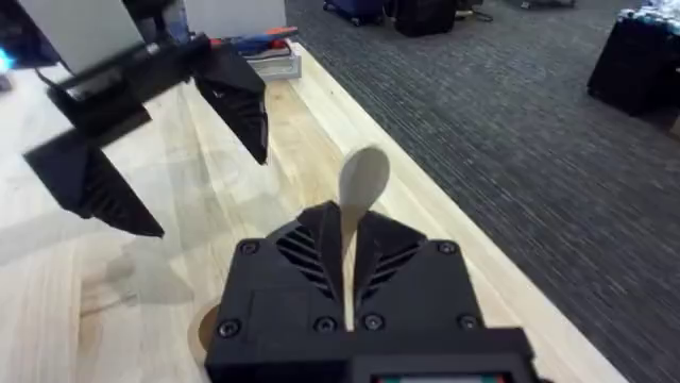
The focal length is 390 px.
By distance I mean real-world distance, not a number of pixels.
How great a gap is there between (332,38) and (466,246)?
3.323 meters

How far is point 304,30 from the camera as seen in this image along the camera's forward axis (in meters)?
3.589

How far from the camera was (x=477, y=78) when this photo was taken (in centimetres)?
294.5

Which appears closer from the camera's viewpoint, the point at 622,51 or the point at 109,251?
the point at 109,251

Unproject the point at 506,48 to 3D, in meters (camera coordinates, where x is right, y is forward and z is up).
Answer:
(1.452, 3.491, 1.235)

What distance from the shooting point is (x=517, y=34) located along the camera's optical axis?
3810 millimetres

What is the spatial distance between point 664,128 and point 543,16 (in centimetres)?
242.5

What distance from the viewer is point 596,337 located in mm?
1318

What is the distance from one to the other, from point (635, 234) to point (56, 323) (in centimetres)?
207.2

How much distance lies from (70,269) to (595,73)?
3.236 meters

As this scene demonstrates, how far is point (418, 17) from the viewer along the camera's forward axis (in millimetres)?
3502

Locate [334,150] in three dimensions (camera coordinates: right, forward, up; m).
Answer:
(-0.015, 0.556, 0.050)

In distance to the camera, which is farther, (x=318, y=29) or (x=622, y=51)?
(x=318, y=29)

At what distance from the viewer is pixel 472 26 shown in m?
3.935

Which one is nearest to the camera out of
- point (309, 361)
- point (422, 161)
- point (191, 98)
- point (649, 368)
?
point (309, 361)

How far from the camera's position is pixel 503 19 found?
13.802ft

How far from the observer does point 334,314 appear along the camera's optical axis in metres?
0.114

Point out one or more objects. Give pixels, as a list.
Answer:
- spoon [361,192]
